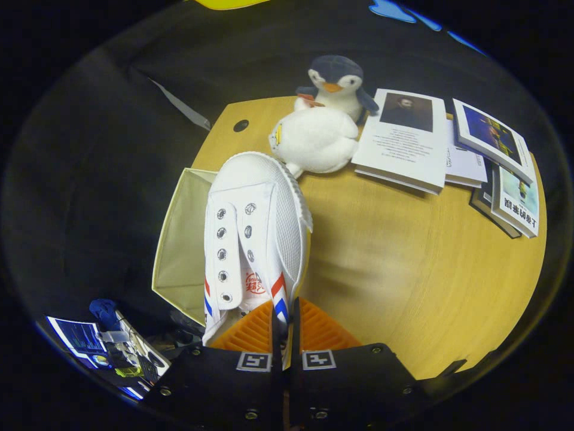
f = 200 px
Does the gap between the lens and the white canvas shoe at (256, 233) exceed 0.08 m? Reply YES or NO. YES
I want to know how far the open cream storage box at (178, 245) is from the camera. Answer in meters. Just the number. 0.353
Report the point-to-point distance between pixel (288, 105) and the open cream storage box at (178, 245). Answer in meters. Just the number. 0.561
How much larger is the depth of pixel (156, 324) than that of pixel (263, 140)? Answer in meters. Just the number. 0.367
